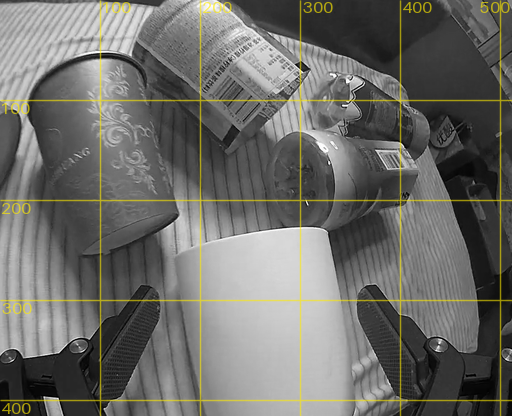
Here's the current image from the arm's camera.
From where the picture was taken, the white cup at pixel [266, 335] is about 9 cm away.
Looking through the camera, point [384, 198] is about 18 cm away.
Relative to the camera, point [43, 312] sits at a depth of 10 cm.
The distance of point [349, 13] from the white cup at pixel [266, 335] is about 43 cm.
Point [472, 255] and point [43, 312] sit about 83 cm from each other.
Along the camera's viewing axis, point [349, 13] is 33 cm out.
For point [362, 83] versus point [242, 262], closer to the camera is point [242, 262].
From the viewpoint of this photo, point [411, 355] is 6 cm away.
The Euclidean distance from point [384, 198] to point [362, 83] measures 10 cm.
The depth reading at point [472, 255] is 56 cm.
